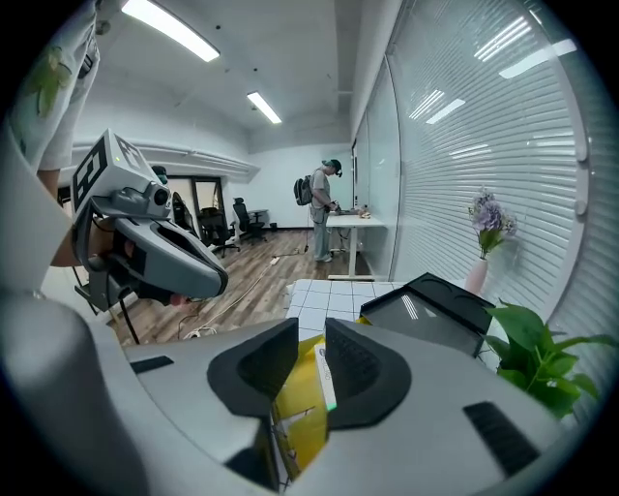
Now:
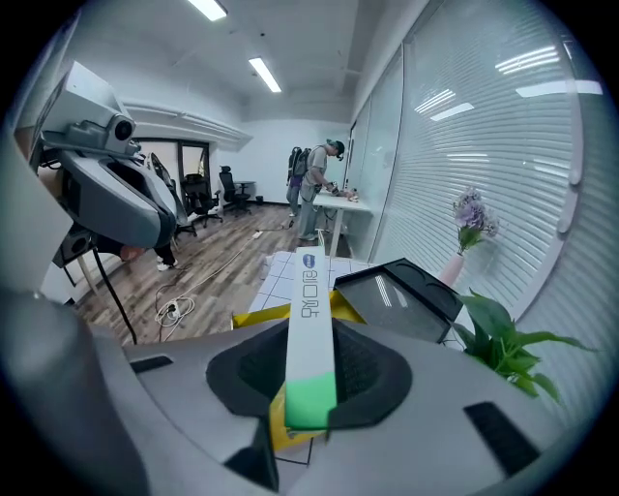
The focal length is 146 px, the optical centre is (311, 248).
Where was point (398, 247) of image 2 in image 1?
[418, 258]
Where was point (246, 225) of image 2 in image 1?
[262, 252]
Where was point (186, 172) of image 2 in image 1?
[201, 207]
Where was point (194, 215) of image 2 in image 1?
[213, 246]
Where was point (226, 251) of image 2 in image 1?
[246, 279]
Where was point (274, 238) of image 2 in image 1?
[291, 263]
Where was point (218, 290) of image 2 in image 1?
[239, 318]
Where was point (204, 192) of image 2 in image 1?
[220, 224]
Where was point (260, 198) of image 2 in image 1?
[274, 224]
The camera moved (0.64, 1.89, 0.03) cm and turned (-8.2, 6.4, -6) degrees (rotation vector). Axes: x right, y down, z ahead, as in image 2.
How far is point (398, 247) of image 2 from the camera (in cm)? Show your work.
In image 1: (418, 258)
Lens distortion: too large to triangulate
Estimated depth ≈ 87.9 cm
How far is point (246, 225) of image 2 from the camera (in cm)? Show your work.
In image 1: (262, 252)
Lens distortion: small
Corrected for the turn = (262, 252) rotated by (8.2, -6.4, 6) degrees = (243, 224)
Disparity in x = 243 − 246 = -3 px, too small to triangulate
Estimated depth ≈ 279.4 cm
